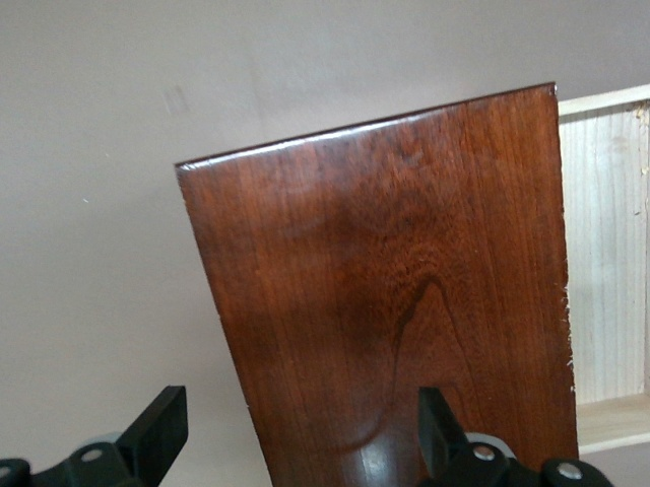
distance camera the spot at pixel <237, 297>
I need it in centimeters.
28.5cm.
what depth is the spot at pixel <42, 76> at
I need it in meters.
0.439m.
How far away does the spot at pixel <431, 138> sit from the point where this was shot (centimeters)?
25.9cm.
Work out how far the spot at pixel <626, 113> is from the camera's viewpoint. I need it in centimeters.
33.6cm.
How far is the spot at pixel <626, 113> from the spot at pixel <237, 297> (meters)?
0.360m.
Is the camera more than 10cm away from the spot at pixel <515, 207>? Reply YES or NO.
YES.
